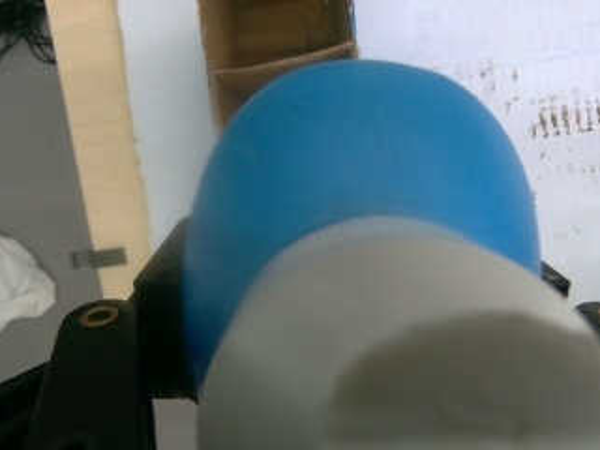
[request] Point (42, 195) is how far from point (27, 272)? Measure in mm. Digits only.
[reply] 240
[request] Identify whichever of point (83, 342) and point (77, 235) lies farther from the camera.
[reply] point (77, 235)
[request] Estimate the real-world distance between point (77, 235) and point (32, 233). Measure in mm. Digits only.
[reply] 140
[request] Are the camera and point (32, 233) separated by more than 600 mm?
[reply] yes
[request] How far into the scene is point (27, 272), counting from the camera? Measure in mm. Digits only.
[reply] 1198
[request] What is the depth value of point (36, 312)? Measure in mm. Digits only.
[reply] 1218
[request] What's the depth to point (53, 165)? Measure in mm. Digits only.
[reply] 1155
